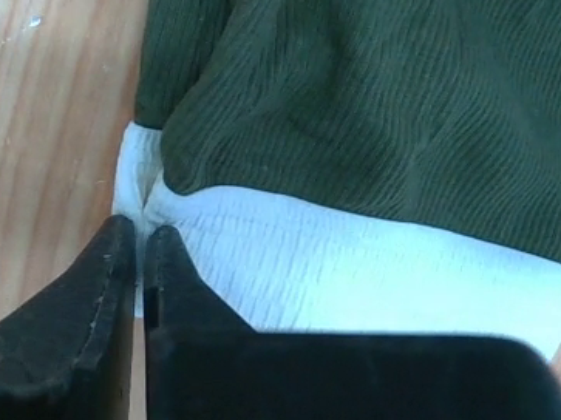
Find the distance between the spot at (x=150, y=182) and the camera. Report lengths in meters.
It's about 0.146 m away.
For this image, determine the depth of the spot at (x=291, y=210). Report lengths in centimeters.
Approximately 16.3 cm.
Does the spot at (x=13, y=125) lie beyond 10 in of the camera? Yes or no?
No.
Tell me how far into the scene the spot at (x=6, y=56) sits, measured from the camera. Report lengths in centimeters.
The depth is 12.6 cm.
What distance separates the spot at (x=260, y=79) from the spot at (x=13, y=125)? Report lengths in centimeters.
roughly 5.3 cm
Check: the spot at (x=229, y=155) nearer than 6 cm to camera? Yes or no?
No.
